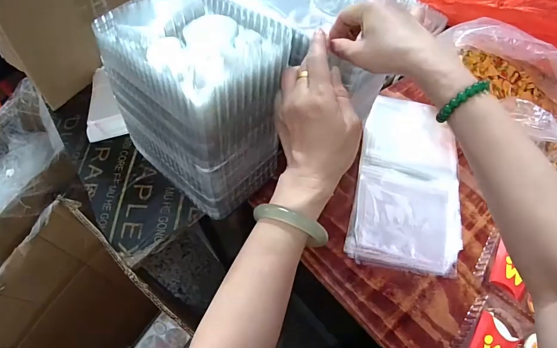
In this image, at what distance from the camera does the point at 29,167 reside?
988mm

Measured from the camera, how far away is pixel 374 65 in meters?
0.298

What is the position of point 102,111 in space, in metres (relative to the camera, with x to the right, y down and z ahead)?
(-0.302, -0.118, 0.576)

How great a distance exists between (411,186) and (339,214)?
0.123 meters

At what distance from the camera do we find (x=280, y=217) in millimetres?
323

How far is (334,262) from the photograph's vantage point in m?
0.470

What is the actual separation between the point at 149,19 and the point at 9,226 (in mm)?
750

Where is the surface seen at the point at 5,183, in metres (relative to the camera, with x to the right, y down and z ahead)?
(-0.908, -0.016, 0.971)

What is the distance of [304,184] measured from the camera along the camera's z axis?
1.058 feet

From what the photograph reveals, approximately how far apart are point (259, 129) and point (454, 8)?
1.689ft

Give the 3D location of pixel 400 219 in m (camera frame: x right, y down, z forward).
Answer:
(0.173, 0.062, 0.498)

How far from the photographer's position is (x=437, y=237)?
1.567 ft

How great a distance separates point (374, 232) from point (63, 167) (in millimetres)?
786

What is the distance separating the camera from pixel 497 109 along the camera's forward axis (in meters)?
0.238

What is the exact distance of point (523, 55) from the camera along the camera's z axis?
1.496ft

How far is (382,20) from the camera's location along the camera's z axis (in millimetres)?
292
